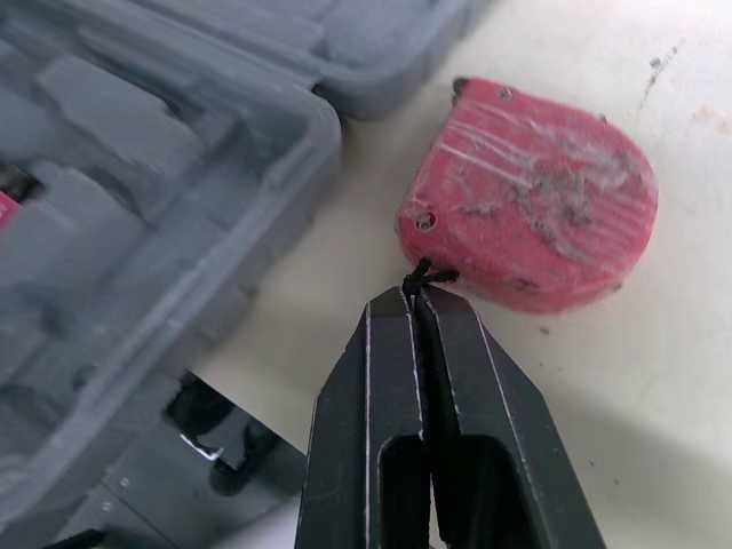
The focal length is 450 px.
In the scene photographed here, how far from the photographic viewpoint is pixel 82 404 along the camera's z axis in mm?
88

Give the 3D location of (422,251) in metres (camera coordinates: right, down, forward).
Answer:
(0.013, -0.005, 0.099)

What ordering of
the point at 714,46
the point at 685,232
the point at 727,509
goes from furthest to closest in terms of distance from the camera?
the point at 714,46 → the point at 685,232 → the point at 727,509

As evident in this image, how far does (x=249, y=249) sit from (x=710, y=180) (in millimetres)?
116

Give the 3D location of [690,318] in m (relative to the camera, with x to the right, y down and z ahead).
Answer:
(0.073, 0.010, 0.099)

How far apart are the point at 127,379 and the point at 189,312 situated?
18 millimetres

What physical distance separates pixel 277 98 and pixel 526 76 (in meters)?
0.07

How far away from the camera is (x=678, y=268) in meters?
0.10

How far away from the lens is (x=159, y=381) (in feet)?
0.32

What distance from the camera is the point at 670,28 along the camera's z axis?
0.14 metres

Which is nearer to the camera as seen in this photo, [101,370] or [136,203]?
[101,370]

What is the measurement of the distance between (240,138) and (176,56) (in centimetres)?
3.6

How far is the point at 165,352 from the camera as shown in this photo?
9.5 centimetres

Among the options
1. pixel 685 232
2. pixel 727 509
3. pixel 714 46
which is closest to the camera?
pixel 727 509

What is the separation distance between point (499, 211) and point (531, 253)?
12 millimetres

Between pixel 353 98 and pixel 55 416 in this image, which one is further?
pixel 353 98

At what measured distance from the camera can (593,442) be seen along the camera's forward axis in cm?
9.1

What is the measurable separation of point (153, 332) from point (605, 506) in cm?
9.7

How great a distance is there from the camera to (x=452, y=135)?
107mm

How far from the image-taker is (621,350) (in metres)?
0.10

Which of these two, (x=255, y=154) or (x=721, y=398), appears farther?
(x=255, y=154)

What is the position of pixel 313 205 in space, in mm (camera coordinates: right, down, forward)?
(-13, -18, 116)

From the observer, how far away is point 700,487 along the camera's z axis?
8.5cm
